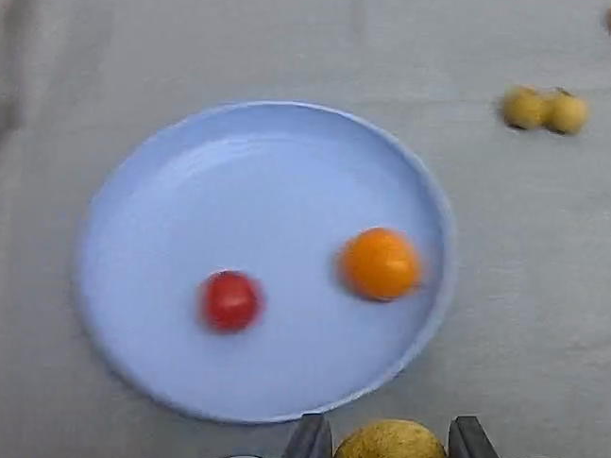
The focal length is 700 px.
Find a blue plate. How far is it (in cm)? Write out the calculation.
Location: (131, 207)
Edges: (76, 263), (452, 263)
Size in pixels = 452 - 76 = 376 px
Physical size ≈ 19.8 cm
Depth = focal length * physical size / size in pixels = 700 * 19.8 / 376 = 36.9 cm
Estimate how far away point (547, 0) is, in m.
0.514
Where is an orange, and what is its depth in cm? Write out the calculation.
Location: (381, 263)
Edges: (341, 282), (415, 249)
Size in pixels = sqrt((415 - 341)^2 + (282 - 249)^2) = 81 px
Physical size ≈ 4.3 cm
Depth = focal length * physical size / size in pixels = 700 * 4.3 / 81 = 37.2 cm
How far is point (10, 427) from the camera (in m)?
0.320
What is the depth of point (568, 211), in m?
0.413
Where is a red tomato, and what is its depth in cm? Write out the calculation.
Location: (230, 301)
Edges: (198, 302), (263, 302)
Size in pixels = 263 - 198 = 65 px
Physical size ≈ 3.3 cm
Depth = focal length * physical size / size in pixels = 700 * 3.3 / 65 = 35.5 cm
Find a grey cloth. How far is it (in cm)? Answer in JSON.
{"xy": [603, 311], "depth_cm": 37.8}
